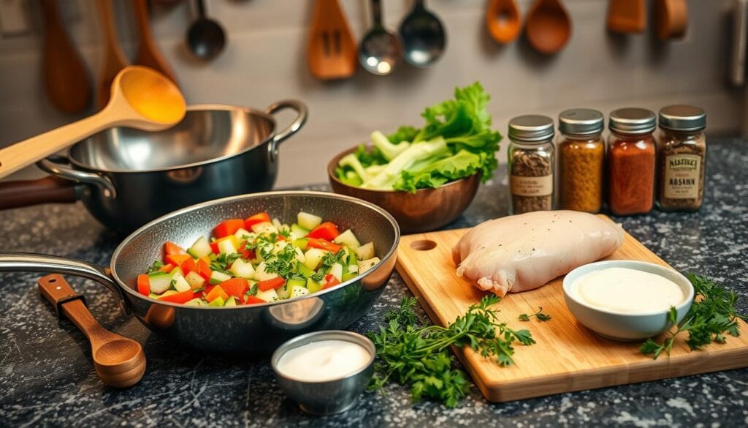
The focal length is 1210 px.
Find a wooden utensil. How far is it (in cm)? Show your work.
Pixel: (104, 342)
Endpoints: (44, 276), (136, 381)
Span in pixels = sqrt((136 - 44)**2 + (381 - 276)**2) = 140 px
True span ~ 12.9 cm
Distance = focal length * true span / span in pixels = 1210 * 12.9 / 140 = 111.5 cm
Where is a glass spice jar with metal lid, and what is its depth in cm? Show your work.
Pixel: (631, 161)
Endpoints: (630, 214), (632, 108)
Span in pixels = sqrt((632 - 630)**2 + (214 - 108)**2) = 106 px
True span ~ 11.8 cm
Distance = focal length * true span / span in pixels = 1210 * 11.8 / 106 = 134.7 cm
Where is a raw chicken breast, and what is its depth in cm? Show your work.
Pixel: (532, 248)
Endpoints: (455, 263), (622, 230)
Span in pixels = sqrt((622 - 455)**2 + (263 - 230)**2) = 170 px
True span ~ 16.9 cm
Distance = focal length * true span / span in pixels = 1210 * 16.9 / 170 = 120.3 cm
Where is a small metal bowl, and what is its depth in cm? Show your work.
Pixel: (414, 203)
Endpoints: (331, 185), (465, 208)
Span in pixels = sqrt((465 - 331)**2 + (208 - 185)**2) = 136 px
True span ~ 15.1 cm
Distance = focal length * true span / span in pixels = 1210 * 15.1 / 136 = 134.3 cm
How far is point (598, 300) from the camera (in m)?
1.08
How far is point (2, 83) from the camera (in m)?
1.68
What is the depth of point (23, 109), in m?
1.70
